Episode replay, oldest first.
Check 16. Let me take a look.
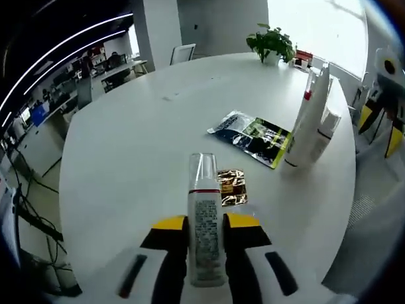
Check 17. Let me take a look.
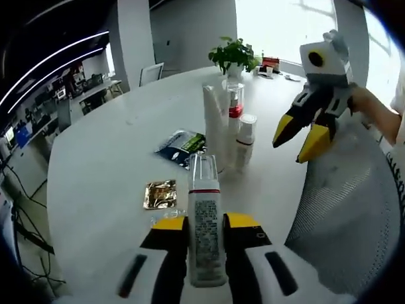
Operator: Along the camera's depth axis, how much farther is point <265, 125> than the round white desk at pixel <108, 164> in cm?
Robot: about 8.9 cm
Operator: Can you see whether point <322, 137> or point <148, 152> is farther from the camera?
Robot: point <148, 152>
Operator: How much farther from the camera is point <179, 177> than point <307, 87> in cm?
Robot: about 12.5 cm
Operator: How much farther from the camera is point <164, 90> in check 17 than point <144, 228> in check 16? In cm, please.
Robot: 62.7 cm
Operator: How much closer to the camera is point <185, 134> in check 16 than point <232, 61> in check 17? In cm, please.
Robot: 52.4 cm
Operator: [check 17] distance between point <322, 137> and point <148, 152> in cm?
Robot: about 36.1 cm
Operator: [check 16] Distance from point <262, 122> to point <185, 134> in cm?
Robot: about 18.1 cm
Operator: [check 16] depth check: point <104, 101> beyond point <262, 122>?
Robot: yep
